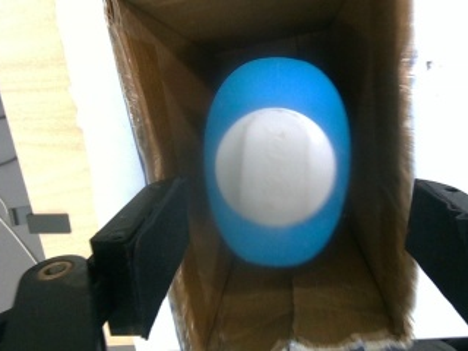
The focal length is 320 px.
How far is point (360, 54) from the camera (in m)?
0.15
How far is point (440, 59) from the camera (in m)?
0.26
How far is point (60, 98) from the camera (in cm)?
29.5
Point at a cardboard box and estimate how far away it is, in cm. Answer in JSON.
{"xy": [345, 31], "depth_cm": 18.0}
